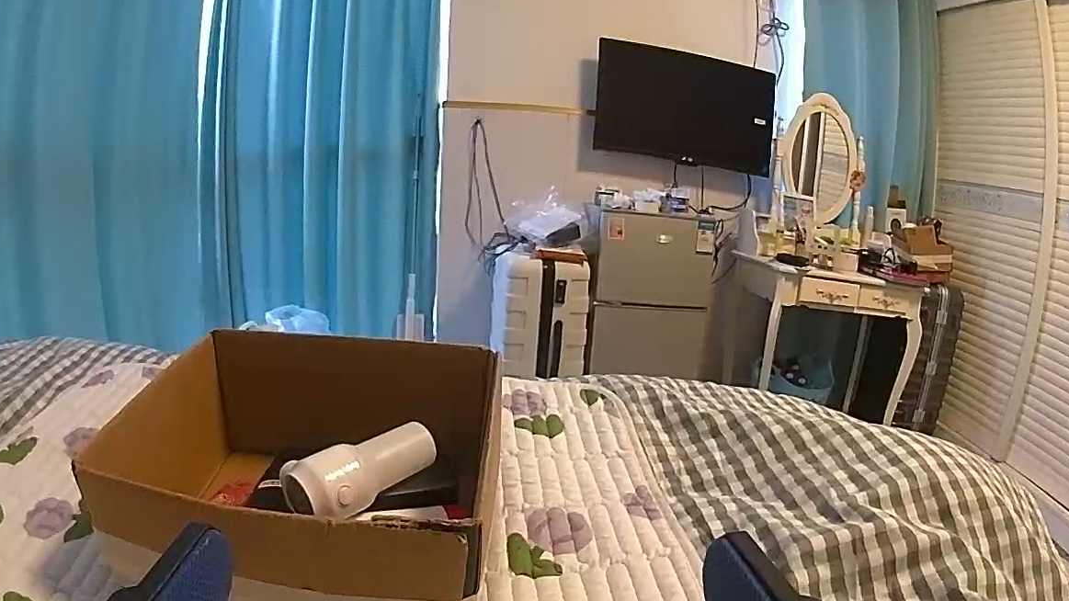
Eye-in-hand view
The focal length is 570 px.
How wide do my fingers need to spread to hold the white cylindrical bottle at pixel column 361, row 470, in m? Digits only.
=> 0.040
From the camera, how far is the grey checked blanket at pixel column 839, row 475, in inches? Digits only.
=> 13.6
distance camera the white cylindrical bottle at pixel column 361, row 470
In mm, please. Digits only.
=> 342
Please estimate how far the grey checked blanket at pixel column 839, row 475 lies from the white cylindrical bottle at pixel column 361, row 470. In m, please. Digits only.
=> 0.337
